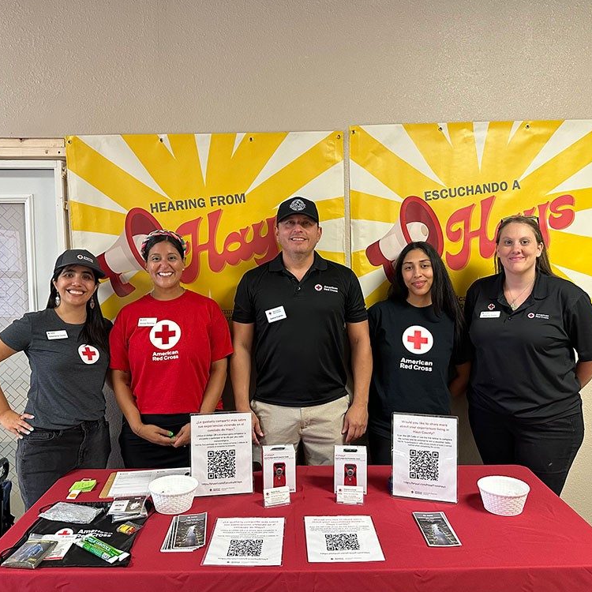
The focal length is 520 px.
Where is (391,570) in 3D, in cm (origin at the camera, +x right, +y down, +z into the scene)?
(22, 63, 118)

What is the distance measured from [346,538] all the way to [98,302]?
1.47 meters

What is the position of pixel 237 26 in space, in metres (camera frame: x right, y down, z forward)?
(-0.27, -1.23, 2.35)

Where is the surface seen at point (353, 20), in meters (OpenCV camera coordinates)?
(0.26, -1.26, 2.36)

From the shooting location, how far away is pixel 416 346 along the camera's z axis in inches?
86.3

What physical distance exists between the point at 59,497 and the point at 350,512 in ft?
2.88

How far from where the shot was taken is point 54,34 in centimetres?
233

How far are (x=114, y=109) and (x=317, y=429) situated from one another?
5.58ft

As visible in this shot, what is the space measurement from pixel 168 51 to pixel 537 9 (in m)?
1.70

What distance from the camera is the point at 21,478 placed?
198 centimetres

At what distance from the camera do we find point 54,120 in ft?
7.75

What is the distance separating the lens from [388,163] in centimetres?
241

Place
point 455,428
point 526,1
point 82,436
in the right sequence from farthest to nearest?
point 526,1, point 82,436, point 455,428

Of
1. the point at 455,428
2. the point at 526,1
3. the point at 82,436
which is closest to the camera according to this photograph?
the point at 455,428

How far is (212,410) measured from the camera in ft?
7.05

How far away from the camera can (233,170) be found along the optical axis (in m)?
2.39

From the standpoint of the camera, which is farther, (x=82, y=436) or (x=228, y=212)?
(x=228, y=212)

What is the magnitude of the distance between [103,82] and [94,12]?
0.31 metres

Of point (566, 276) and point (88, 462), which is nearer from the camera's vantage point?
point (88, 462)

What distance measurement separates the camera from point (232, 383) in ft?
7.42

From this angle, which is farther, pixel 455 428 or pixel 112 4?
pixel 112 4

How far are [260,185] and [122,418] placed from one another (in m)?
1.27

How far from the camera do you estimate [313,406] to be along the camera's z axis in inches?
85.7
